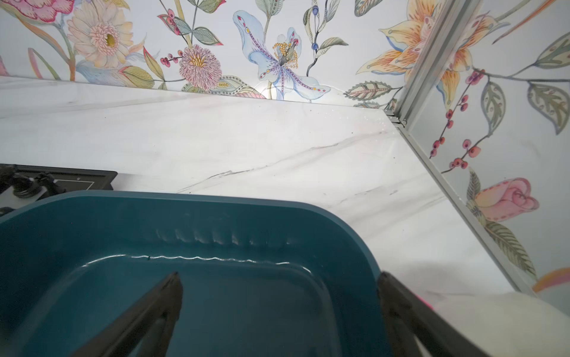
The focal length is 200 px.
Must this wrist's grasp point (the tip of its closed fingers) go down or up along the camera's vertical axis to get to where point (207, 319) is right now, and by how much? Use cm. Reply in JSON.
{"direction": "down", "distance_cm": 5.4}

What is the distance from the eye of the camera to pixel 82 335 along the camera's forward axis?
0.448 ft

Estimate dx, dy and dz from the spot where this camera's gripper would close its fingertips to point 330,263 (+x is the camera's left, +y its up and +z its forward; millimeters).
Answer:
(-43, -19, 64)

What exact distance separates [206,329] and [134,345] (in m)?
0.10

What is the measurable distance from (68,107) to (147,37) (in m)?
0.19

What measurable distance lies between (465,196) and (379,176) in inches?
6.63

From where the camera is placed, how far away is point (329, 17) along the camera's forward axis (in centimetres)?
38.0

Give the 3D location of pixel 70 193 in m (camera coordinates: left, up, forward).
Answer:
(0.147, -0.016, 0.142)

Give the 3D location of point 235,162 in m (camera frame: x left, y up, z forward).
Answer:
(0.059, 0.009, 0.278)

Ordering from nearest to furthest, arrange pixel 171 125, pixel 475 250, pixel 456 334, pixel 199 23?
pixel 456 334 < pixel 475 250 < pixel 171 125 < pixel 199 23

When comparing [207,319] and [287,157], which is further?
[287,157]

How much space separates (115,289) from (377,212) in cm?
26.2

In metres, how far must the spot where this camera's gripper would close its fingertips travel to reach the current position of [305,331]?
0.09

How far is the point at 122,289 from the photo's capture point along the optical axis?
0.517 ft

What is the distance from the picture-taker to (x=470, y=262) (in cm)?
20.0

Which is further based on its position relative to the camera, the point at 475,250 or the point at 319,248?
the point at 475,250

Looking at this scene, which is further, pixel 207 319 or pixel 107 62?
pixel 107 62

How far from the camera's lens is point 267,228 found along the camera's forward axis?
6.37 inches

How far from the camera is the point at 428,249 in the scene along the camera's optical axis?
0.21 m

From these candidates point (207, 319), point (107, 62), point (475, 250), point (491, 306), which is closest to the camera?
point (207, 319)

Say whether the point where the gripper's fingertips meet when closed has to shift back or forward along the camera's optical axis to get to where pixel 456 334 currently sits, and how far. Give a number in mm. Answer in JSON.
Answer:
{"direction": "back", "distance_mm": 35}

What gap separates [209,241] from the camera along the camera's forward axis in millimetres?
173

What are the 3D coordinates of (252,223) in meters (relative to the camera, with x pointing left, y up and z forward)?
(0.020, -0.040, 0.159)

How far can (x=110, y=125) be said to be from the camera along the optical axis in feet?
1.04

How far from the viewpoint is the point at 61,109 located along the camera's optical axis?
1.103 ft

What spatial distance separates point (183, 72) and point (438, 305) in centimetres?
54.0

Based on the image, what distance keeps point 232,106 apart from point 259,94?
105 mm
